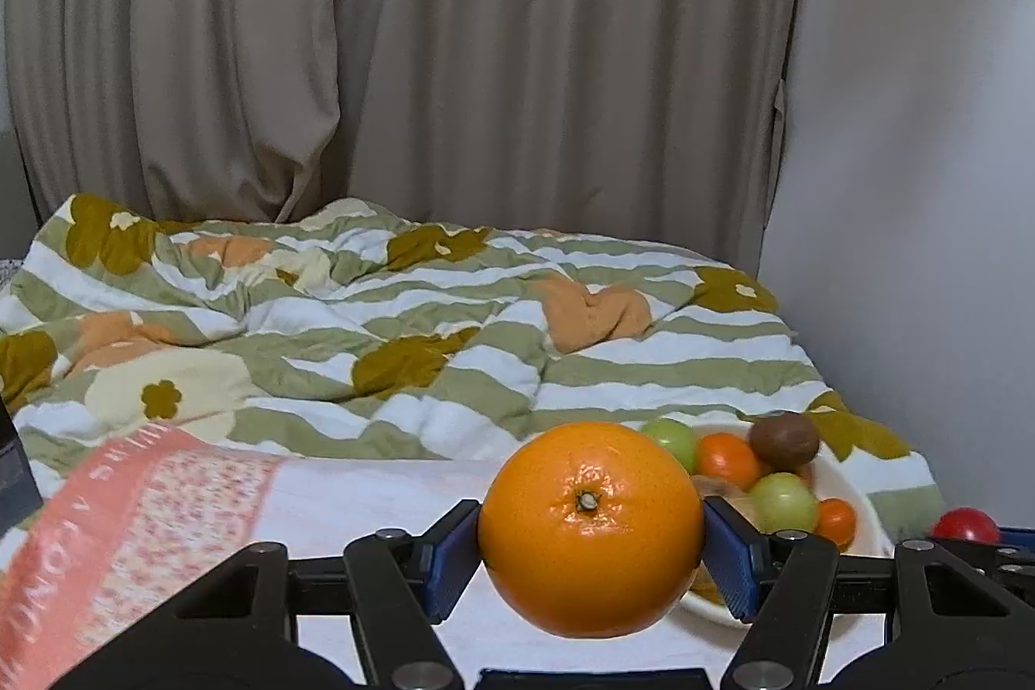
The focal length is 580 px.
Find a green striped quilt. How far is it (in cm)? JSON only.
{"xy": [354, 331], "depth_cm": 88.1}
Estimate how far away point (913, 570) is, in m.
0.085
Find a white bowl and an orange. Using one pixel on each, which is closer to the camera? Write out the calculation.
White bowl: pixel (870, 540), depth ~ 37.8 cm
Orange: pixel (591, 526), depth ~ 12.3 cm
Compare the depths: 12.3 < 37.8
Closer: orange
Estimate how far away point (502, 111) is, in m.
1.318
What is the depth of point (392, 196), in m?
1.385
